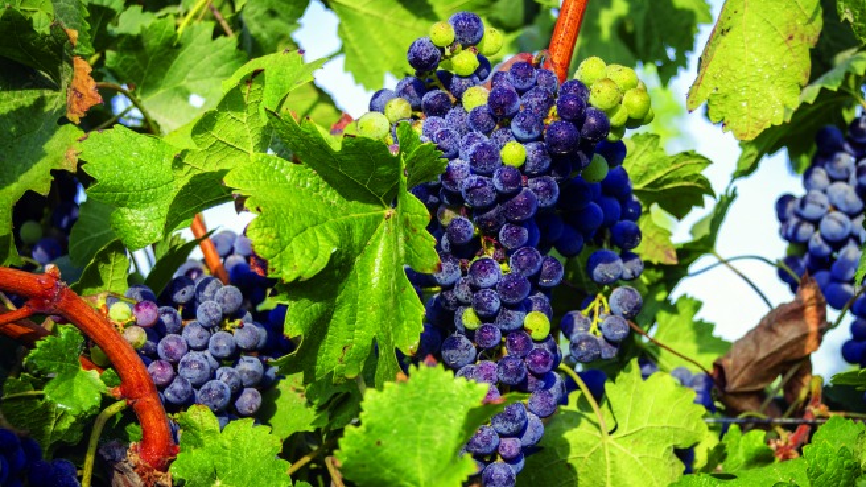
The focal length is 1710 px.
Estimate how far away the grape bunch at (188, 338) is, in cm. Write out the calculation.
Edges: (177, 269), (258, 414)
Real size ~ 7.6 cm
Size in pixels = sqrt((258 - 177)**2 + (414 - 269)**2) = 166 px
Distance from the camera = focal length * real size / size in pixels = 1710 * 7.6 / 166 = 78.3 cm
